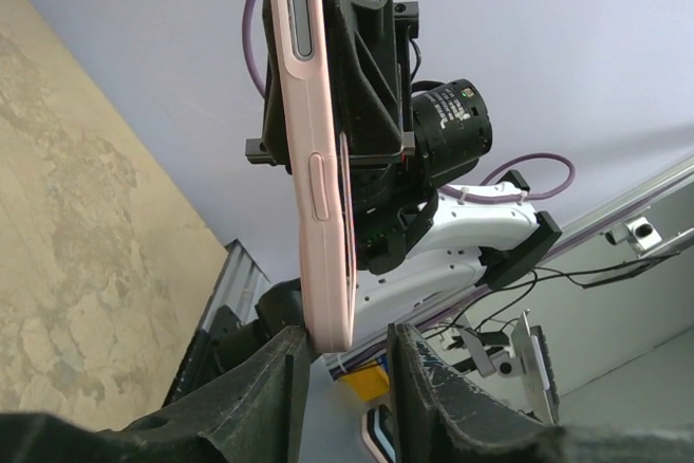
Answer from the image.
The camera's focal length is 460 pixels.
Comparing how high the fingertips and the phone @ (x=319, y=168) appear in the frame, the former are lower.
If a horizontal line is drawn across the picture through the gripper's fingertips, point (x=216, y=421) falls below it.
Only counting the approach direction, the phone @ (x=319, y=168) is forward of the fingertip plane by 1.3 centimetres.
